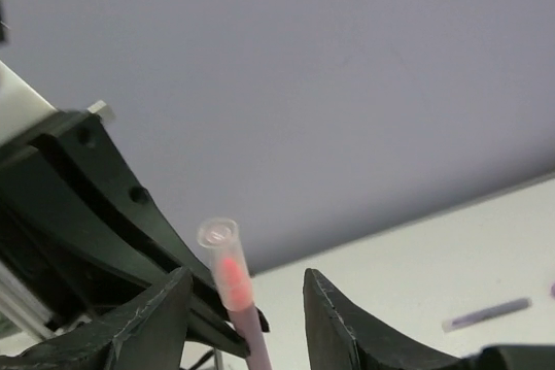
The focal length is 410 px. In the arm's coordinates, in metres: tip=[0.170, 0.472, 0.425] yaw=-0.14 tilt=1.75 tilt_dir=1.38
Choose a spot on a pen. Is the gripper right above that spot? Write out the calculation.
Pen: at (237, 301)
Where the gripper would land: (246, 277)
Error right in the picture: about -0.006 m
Error up in the picture: about -0.001 m
Picture right, in the arm's axes = (cos(yaw), sin(yaw)) = (cos(-0.14), sin(-0.14)) = (0.990, -0.140)
Picture up, in the arm's axes = (-sin(yaw), cos(yaw)) = (0.140, 0.990)
Move = error right * picture right + error up * picture up = -0.006 * (0.990, -0.140) + (-0.001) * (0.140, 0.990) = (-0.006, 0.000) m
Target = tip + move = (0.170, 0.472) + (-0.006, 0.000) = (0.164, 0.472) m
Length of the move = sqrt((-0.006)^2 + 0.000^2) = 0.006 m
Lined up (within 0.02 m)? 0.006 < 0.02, so yes
